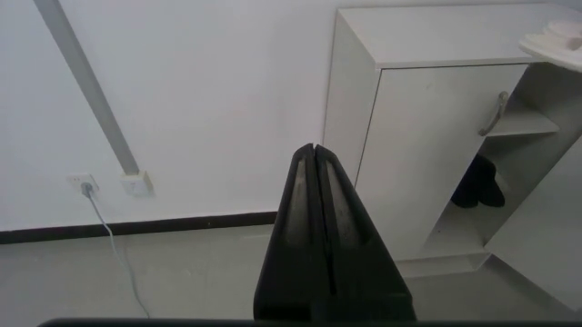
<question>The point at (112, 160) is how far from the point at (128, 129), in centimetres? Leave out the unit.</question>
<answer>12.3</answer>
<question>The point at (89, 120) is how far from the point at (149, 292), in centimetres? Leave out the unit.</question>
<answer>54.1</answer>
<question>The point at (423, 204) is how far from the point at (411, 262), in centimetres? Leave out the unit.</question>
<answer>38.7</answer>
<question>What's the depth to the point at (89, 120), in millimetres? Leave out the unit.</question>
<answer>724</answer>
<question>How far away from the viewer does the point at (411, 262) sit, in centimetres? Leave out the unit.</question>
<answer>96.7</answer>
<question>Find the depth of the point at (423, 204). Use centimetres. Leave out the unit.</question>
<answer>66.7</answer>
